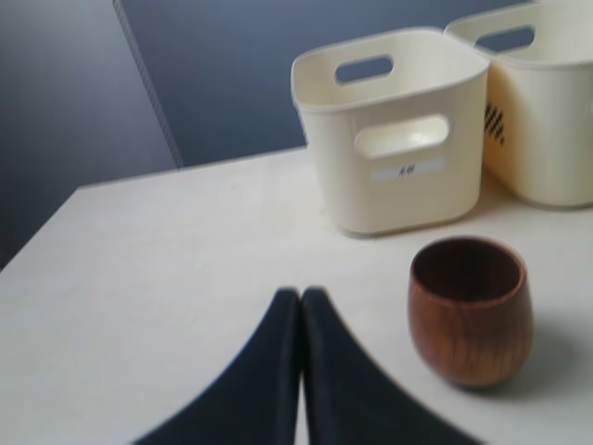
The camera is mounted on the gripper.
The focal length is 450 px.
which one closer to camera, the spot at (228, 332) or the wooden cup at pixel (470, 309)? the wooden cup at pixel (470, 309)
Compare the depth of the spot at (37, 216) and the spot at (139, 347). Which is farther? the spot at (37, 216)
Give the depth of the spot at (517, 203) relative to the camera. approximately 49.4 centimetres
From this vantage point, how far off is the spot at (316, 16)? approximately 96.8 centimetres
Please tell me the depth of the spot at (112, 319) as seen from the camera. approximately 45.6 centimetres
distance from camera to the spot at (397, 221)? approximately 47.8 centimetres
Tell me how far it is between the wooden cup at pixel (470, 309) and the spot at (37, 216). approximately 113.9 centimetres
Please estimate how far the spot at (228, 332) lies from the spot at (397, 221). approximately 20.5 centimetres
